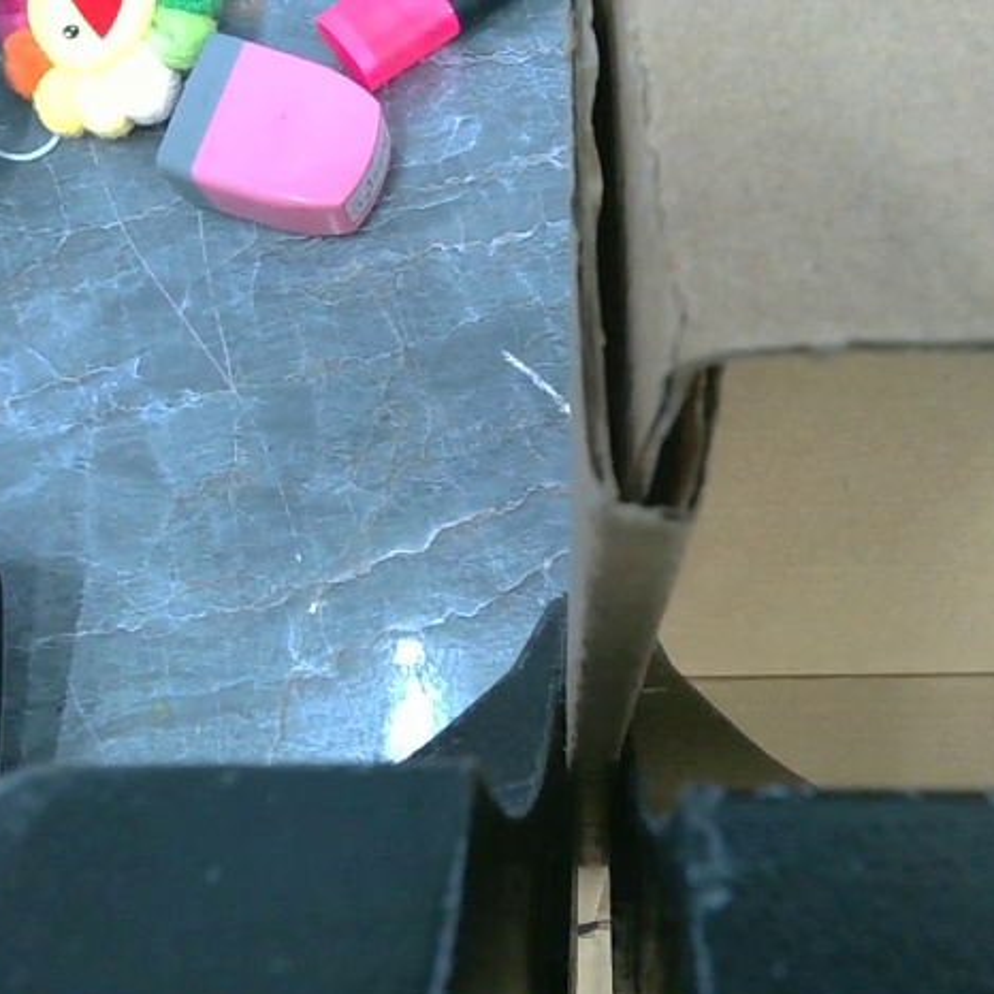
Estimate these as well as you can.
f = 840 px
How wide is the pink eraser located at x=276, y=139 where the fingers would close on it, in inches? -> Just about 2.2 inches.
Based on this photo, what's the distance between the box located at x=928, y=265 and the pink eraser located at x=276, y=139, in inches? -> Close to 8.7 inches.
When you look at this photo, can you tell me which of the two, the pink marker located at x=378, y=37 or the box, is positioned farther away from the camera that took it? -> It would be the pink marker.
